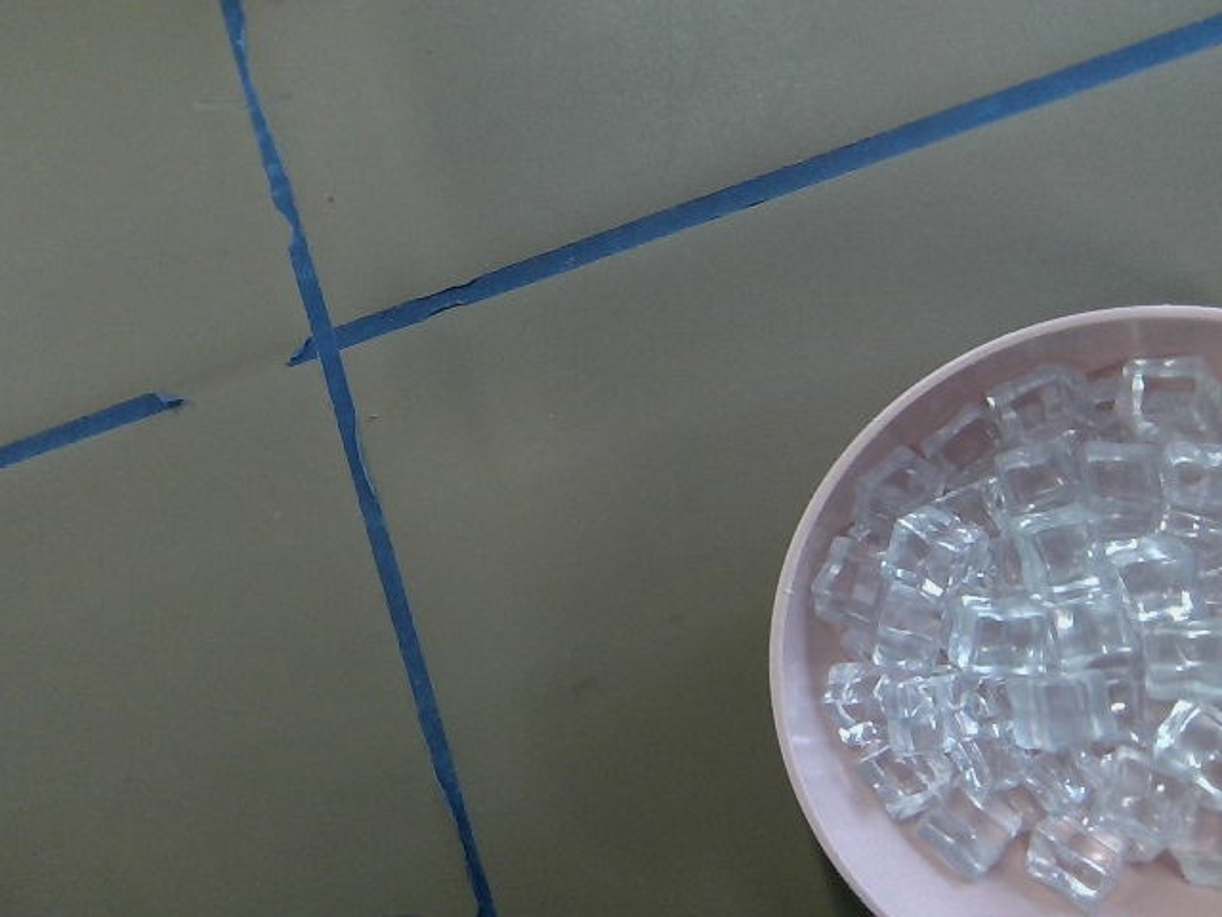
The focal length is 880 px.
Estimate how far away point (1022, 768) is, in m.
0.291
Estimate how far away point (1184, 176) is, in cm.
32.0
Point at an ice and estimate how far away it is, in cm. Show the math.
Location: (969, 830)
Edges: (941, 856), (999, 798)
Size in pixels = √((999 - 941)² + (856 - 798)²) = 82 px
Real size ≈ 2.8 cm
Depth = focal length · real size / size in pixels = 880 · 2.8 / 82 = 30.0 cm
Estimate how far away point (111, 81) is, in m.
0.403
